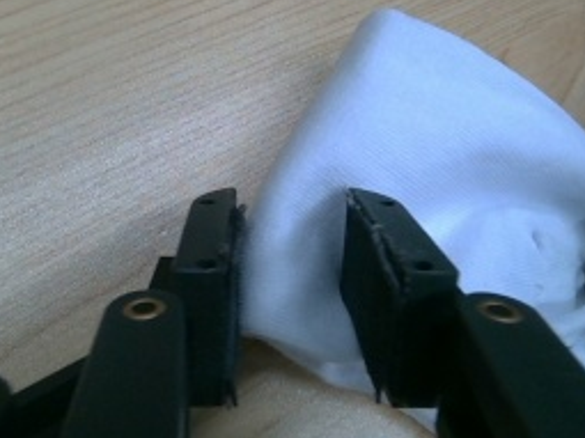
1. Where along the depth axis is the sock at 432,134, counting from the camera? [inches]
3.9
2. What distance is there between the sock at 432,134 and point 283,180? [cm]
3.1
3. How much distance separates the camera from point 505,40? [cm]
17.4
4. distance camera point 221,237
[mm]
78
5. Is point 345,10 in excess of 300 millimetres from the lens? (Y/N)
N
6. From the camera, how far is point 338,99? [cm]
9.8
